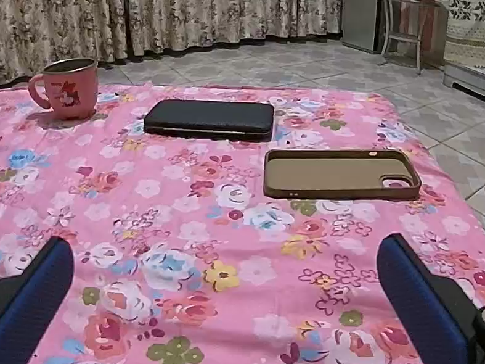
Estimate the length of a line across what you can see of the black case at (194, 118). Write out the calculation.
Actual size ≈ 15.4 cm
Edges: (145, 116), (272, 122)
Size in pixels = sqrt((272 - 145)^2 + (122 - 116)^2) = 127 px
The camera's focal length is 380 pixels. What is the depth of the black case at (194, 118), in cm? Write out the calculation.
Depth = focal length * actual size / size in pixels = 380 * 15.4 / 127 = 46.1 cm
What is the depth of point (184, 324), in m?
0.20
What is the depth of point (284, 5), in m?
2.86
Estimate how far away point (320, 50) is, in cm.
274.4
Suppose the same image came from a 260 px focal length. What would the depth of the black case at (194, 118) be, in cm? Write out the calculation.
Depth = focal length * actual size / size in pixels = 260 * 15.4 / 127 = 31.5 cm
